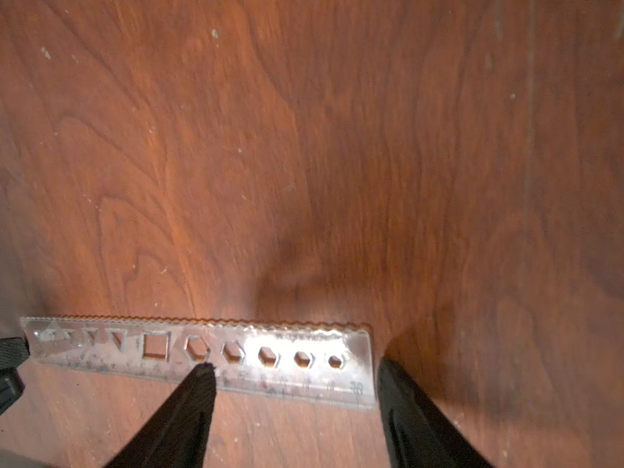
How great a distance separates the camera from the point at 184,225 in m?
0.109

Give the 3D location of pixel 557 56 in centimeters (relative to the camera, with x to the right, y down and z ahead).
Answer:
(6.2, -4.2, 6.9)

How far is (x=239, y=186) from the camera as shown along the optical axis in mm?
99

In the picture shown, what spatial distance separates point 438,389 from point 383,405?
0.067 ft

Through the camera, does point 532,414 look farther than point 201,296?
No

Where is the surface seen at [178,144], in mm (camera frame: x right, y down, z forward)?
(-53, -33, 102)

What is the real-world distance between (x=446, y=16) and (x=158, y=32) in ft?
0.320

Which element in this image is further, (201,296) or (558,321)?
(201,296)

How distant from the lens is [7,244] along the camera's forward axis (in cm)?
14.5

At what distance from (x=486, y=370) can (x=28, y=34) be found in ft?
0.736

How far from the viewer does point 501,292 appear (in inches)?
3.28

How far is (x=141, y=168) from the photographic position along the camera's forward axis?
0.358ft

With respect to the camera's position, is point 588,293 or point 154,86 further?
point 154,86

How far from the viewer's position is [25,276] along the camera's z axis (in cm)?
14.6

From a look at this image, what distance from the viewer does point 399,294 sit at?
3.58 inches

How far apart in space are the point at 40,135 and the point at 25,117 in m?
0.012

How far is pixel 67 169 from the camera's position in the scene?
0.121 m
